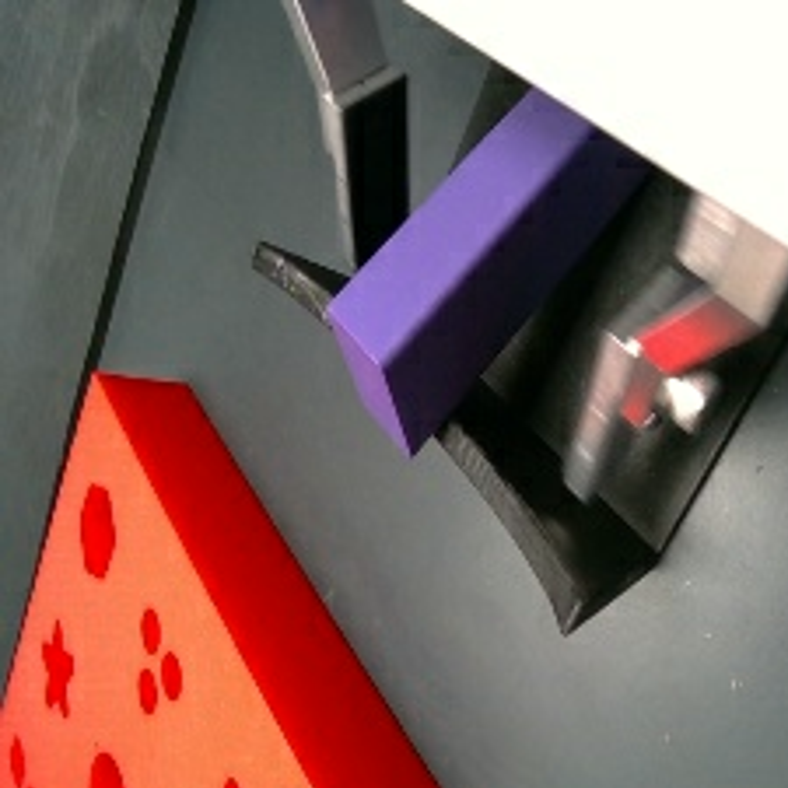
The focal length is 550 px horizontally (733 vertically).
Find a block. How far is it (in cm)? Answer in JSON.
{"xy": [415, 327], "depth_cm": 11.7}
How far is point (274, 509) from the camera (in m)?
0.265
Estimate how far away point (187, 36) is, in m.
0.312
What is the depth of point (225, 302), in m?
0.289
